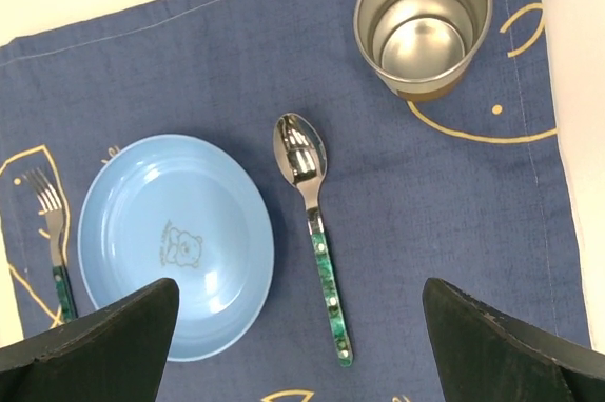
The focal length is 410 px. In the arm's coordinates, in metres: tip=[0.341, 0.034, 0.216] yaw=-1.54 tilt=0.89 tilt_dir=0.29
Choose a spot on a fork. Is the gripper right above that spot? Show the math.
Fork: at (49, 196)
Going straight down, the gripper lands at: (372, 250)
Error right in the image ≈ -0.332 m
Error up in the image ≈ 0.046 m
Image right, in the arm's axes = (cos(yaw), sin(yaw)) = (cos(-1.54), sin(-1.54)) = (0.031, -1.000)
Image up, in the arm's axes = (-sin(yaw), cos(yaw)) = (1.000, 0.031)
Move = error right × image right + error up × image up = -0.332 × (0.031, -1.000) + 0.046 × (1.000, 0.031) = (0.036, 0.333) m
New position = tip + move = (0.341, 0.034) + (0.036, 0.333) = (0.377, 0.367) m
Distance to move = √(0.036² + 0.333²) = 0.335 m
Lined up (within 0.02 m)? 0.335 ≥ 0.02, so no
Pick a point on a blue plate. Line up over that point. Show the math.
Blue plate: at (173, 210)
Going straight down, the gripper lands at: (372, 250)
Error right in the image ≈ -0.182 m
Error up in the image ≈ 0.032 m
Image right, in the arm's axes = (cos(yaw), sin(yaw)) = (cos(-1.54), sin(-1.54)) = (0.031, -1.000)
Image up, in the arm's axes = (-sin(yaw), cos(yaw)) = (1.000, 0.031)
Move = error right × image right + error up × image up = -0.182 × (0.031, -1.000) + 0.032 × (1.000, 0.031) = (0.026, 0.183) m
New position = tip + move = (0.341, 0.034) + (0.026, 0.183) = (0.367, 0.217) m
Distance to move = √(0.026² + 0.183²) = 0.185 m
Lined up before the move (within 0.02 m)? 0.185 ≥ 0.02, so no
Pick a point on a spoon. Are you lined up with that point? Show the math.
Spoon: at (296, 142)
Going straight down, the gripper lands at: (372, 250)
Error right in the image ≈ -0.056 m
Error up in the image ≈ 0.085 m
Image right, in the arm's axes = (cos(yaw), sin(yaw)) = (cos(-1.54), sin(-1.54)) = (0.031, -1.000)
Image up, in the arm's axes = (-sin(yaw), cos(yaw)) = (1.000, 0.031)
Move = error right × image right + error up × image up = -0.056 × (0.031, -1.000) + 0.085 × (1.000, 0.031) = (0.083, 0.059) m
New position = tip + move = (0.341, 0.034) + (0.083, 0.059) = (0.424, 0.093) m
Distance to move = √(0.083² + 0.059²) = 0.102 m
Lined up (within 0.02 m)? 0.102 ≥ 0.02, so no
